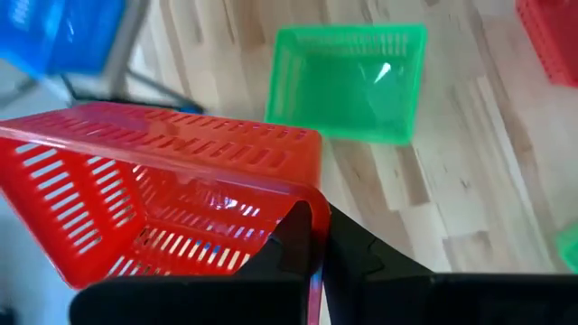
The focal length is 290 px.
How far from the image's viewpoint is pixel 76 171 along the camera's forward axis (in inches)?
6.50

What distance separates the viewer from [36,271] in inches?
74.79

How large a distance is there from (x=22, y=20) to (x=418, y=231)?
49.0 centimetres

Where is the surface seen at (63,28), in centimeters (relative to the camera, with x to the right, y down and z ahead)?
(-18.7, -11.3, 23.8)

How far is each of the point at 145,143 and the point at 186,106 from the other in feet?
1.12

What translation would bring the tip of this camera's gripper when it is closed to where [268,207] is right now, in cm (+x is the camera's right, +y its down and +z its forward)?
(-2.4, 0.7, 7.2)

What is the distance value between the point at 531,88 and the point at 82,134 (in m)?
0.37

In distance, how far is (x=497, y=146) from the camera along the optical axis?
0.29 meters

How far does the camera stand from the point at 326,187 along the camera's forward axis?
0.36 metres

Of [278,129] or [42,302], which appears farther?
[42,302]

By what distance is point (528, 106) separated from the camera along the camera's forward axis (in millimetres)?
285

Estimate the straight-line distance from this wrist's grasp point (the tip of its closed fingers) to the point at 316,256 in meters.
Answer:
0.02

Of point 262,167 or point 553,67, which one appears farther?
point 553,67

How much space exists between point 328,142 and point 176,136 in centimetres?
25.1

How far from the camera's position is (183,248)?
194 mm

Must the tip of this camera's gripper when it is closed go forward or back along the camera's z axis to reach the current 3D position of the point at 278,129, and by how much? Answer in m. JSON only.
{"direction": "forward", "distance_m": 0.035}

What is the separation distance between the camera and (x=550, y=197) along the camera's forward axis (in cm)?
28.0

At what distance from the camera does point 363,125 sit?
0.34 metres

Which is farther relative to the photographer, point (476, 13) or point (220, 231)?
point (476, 13)

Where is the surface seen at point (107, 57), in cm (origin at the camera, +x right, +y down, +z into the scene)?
(-18.0, -10.6, 28.4)

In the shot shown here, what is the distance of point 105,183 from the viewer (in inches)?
7.10

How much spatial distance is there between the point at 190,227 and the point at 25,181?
9.1 centimetres

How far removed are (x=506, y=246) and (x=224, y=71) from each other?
0.40 meters

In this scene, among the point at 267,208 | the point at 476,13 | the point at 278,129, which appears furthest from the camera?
the point at 476,13

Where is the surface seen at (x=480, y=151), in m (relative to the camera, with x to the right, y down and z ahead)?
(0.196, -0.014, 0.300)

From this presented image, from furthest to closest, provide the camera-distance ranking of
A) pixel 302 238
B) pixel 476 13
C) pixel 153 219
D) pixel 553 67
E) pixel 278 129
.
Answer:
pixel 476 13, pixel 553 67, pixel 153 219, pixel 278 129, pixel 302 238

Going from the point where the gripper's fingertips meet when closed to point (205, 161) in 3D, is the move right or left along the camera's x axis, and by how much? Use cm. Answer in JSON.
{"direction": "left", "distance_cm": 3.9}
